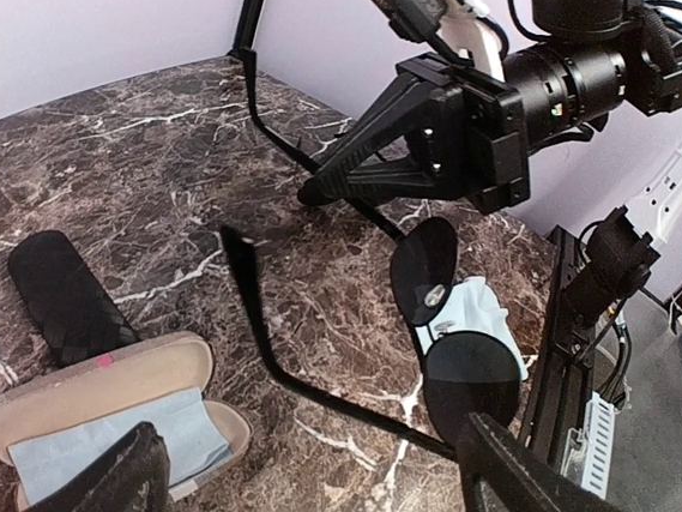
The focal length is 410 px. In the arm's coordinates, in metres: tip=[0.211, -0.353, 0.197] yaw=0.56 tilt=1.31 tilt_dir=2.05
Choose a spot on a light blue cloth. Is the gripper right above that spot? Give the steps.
Light blue cloth: at (47, 461)
Going straight down, the gripper lands: below the image
Error right in the image ~ -0.119 m
Error up in the image ~ 0.017 m
Image right, in the arm's axes = (cos(yaw), sin(yaw)) = (cos(0.56), sin(0.56)) = (0.847, 0.531)
Image up, in the arm's axes = (-sin(yaw), cos(yaw)) = (-0.531, 0.847)
Move = error right * image right + error up * image up = -0.119 * (0.847, 0.531) + 0.017 * (-0.531, 0.847) = (-0.110, -0.049) m
Goal = tip + move = (0.211, -0.353) + (-0.110, -0.049) = (0.101, -0.402) m
Length of the move = sqrt((-0.110)**2 + (-0.049)**2) = 0.120 m
Lined up (within 0.02 m)? 0.120 >= 0.02, so no
